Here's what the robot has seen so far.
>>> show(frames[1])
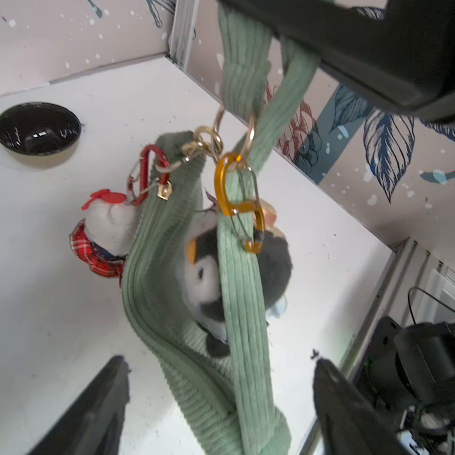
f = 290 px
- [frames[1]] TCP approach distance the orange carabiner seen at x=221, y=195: 3.8 cm
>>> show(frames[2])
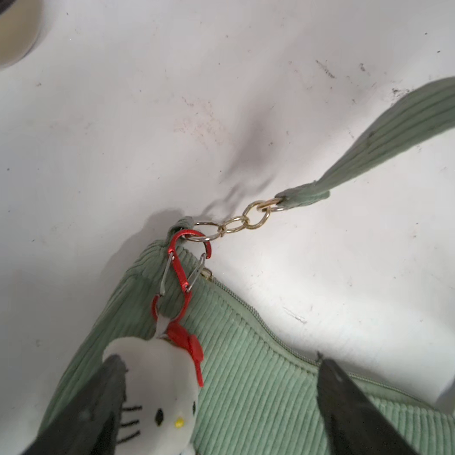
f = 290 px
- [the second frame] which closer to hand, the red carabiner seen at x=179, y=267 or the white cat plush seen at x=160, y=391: the white cat plush
